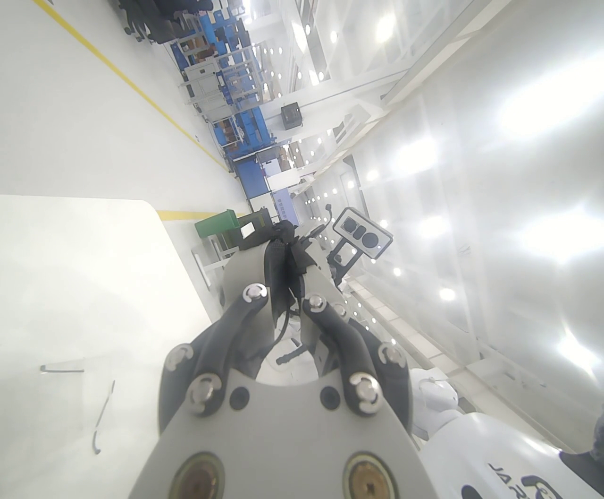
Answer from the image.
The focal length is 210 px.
[INFO] pixel [449, 279] depth value (centimeters): 444
[INFO] pixel [94, 84] distance to camera (centimeters): 173
[INFO] pixel [89, 73] depth value (centimeters): 172
[INFO] pixel [449, 279] to pixel [169, 31] straight line (centimeters): 642
[INFO] pixel [169, 31] depth from viewpoint (centimeters): 292
[INFO] pixel [82, 116] z distance from camera (centimeters): 147
[INFO] distance pixel [200, 31] to pixel [89, 73] (centimeters): 367
[INFO] pixel [223, 224] depth (centimeters): 255
